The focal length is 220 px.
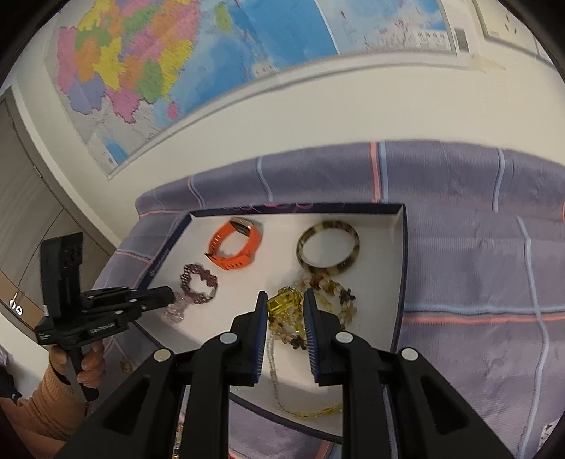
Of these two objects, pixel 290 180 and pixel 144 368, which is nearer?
pixel 144 368

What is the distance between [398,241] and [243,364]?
16.5 cm

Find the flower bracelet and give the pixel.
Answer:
(332,300)

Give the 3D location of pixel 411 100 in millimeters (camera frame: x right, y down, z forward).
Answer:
(140, -158, 168)

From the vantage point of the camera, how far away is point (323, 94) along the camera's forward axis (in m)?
0.20

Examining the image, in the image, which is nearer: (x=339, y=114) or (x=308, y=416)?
(x=308, y=416)

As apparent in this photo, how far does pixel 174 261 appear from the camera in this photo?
28.1 centimetres

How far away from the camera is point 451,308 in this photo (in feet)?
0.40

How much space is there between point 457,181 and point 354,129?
14.2 centimetres

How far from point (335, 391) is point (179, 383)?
109 mm

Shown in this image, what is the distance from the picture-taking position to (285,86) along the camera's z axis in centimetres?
21.1

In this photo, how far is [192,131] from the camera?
0.31 metres

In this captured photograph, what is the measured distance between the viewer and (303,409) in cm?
12.1

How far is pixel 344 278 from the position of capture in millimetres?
178

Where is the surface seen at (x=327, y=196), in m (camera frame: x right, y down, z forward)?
(0.060, -0.064, 0.283)

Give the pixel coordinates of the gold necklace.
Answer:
(286, 305)

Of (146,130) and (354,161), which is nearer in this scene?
(354,161)

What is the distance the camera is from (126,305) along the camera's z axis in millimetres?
162

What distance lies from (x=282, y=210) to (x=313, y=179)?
77 millimetres
